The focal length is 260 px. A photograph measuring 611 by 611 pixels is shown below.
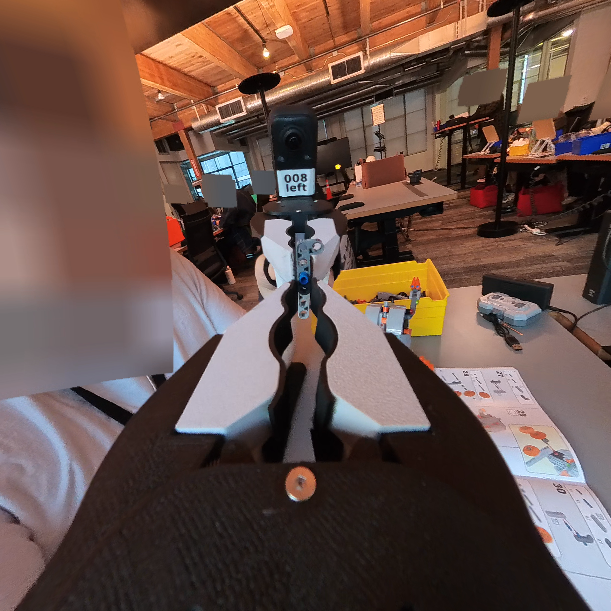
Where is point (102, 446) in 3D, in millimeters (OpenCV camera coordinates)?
(-211, 147, 268)

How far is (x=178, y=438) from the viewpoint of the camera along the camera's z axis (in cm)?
6.2

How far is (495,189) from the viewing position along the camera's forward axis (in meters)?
3.730

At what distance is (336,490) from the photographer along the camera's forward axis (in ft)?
0.161

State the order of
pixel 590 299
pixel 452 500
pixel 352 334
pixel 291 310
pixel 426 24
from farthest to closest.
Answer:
pixel 426 24 > pixel 590 299 > pixel 291 310 > pixel 352 334 > pixel 452 500

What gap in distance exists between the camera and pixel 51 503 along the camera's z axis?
219 mm

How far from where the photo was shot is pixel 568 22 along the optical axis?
456.5cm

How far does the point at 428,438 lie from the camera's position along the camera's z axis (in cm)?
6.2

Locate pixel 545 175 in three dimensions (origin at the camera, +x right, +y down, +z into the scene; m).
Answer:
(2.995, -1.625, 3.197)

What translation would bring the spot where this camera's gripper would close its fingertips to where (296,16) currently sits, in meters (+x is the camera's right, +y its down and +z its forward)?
(-0.153, -4.918, 4.219)

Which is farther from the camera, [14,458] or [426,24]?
[426,24]

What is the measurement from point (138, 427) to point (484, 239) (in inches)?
136.77

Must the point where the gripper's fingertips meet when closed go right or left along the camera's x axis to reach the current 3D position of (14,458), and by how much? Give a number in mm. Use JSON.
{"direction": "left", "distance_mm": 236}

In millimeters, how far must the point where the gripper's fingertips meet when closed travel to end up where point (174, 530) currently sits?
122

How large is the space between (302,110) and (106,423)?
371 mm

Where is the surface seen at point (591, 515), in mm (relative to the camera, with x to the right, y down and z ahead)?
(284, 209, 255)

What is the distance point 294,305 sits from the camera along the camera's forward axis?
129 mm

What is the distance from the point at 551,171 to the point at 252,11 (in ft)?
15.667

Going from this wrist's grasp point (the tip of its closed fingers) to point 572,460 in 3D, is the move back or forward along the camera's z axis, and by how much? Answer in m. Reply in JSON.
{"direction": "forward", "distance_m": 0.138}

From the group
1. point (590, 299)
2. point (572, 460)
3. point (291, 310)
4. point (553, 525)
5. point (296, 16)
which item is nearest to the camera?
point (291, 310)

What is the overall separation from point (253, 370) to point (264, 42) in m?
6.764

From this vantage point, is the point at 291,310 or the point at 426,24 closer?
the point at 291,310

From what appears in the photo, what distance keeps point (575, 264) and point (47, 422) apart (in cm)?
289.8

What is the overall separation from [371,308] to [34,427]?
41.7cm

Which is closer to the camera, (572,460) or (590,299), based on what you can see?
(572,460)

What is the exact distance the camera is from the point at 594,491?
10.85 inches

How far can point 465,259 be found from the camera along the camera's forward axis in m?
2.468
